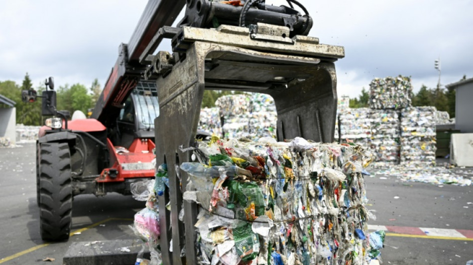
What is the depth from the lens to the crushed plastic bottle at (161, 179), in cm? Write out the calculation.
Edges: (164, 163), (160, 196)
Actual size across the view ≈ 26.5 cm
Size in pixels = √((164 − 160)² + (196 − 163)²) = 33 px
Focal length ≈ 370 px
Depth = focal length × actual size ÷ size in pixels = 370 × 26.5 ÷ 33 = 297.1 cm
